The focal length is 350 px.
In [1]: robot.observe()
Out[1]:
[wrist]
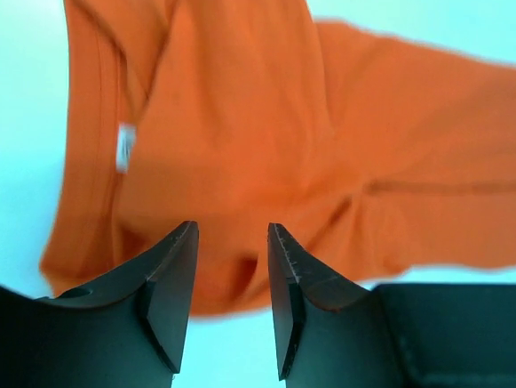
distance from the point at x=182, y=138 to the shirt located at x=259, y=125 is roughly 54 mm
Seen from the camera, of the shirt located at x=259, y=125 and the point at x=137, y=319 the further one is the shirt located at x=259, y=125.
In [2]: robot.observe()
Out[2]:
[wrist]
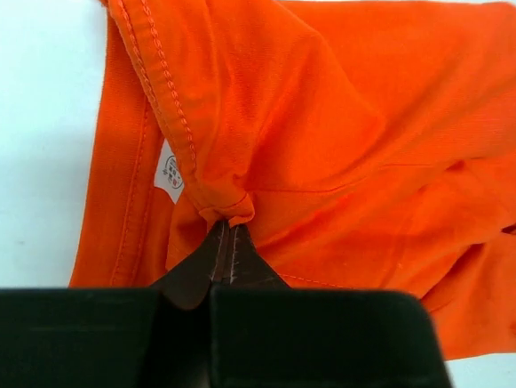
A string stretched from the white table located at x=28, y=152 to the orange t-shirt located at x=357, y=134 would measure 150 mm.
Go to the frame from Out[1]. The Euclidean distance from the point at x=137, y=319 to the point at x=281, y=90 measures 202 mm.
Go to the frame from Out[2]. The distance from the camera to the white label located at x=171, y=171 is 161 mm.
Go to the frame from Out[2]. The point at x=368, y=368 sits 30 mm from the camera.
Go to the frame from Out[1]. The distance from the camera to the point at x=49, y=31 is 187 mm.
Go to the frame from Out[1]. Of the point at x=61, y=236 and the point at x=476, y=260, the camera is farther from the point at x=476, y=260.
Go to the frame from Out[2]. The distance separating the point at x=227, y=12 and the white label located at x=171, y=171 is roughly 73 mm.
